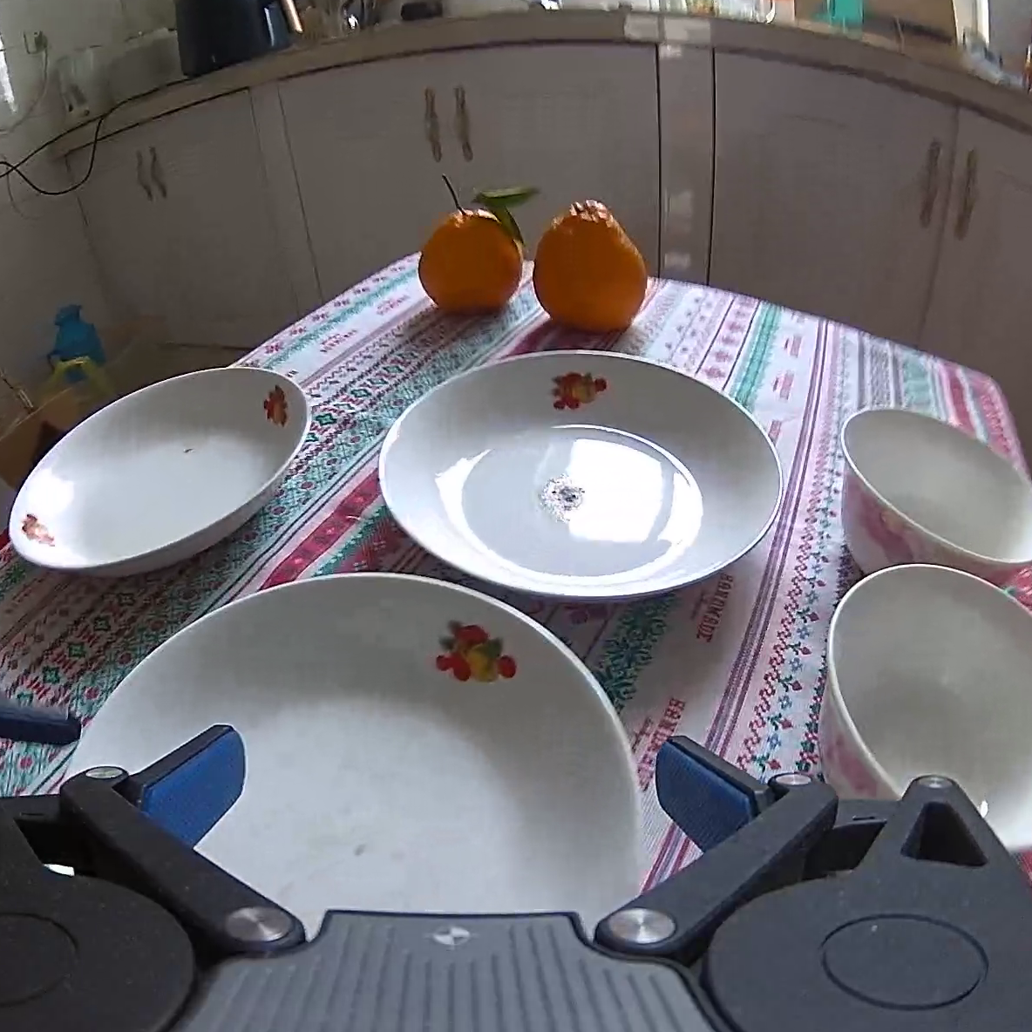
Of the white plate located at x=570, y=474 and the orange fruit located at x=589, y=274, the orange fruit is taller.
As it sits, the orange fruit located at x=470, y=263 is 0.076 m tall.
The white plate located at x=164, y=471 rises 0.032 m from the table.
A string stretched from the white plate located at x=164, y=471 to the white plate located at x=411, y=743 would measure 0.242 m.
